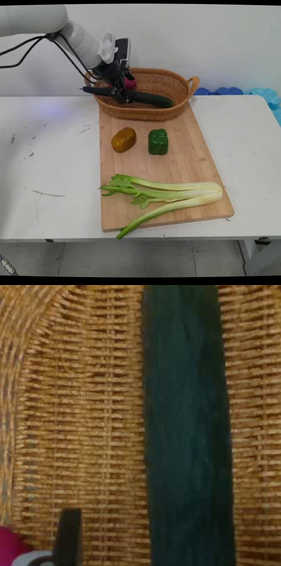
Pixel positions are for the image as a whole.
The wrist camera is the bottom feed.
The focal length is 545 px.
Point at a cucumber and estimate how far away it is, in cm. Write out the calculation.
Position in the image: (188, 452)
Endpoints: (145, 428), (229, 425)
Size in the image = √((229 - 145)² + (428 - 425)²) = 84 px
True size ≈ 3.6 cm
Depth = focal length × true size / size in the image = 545 × 3.6 / 84 = 23.4 cm
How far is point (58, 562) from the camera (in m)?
0.139
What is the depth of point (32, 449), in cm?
32.4
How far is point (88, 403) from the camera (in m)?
0.315
